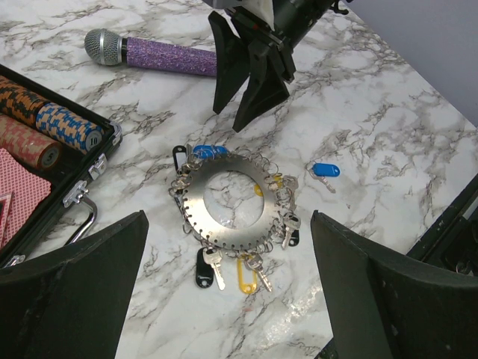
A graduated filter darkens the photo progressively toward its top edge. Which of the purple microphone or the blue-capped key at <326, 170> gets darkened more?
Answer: The purple microphone.
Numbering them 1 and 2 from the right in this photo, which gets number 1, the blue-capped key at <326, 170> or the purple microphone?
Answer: The blue-capped key.
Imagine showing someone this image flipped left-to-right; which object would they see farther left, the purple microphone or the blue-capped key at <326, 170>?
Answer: The blue-capped key.
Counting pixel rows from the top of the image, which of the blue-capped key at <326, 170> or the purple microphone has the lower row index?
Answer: The purple microphone.
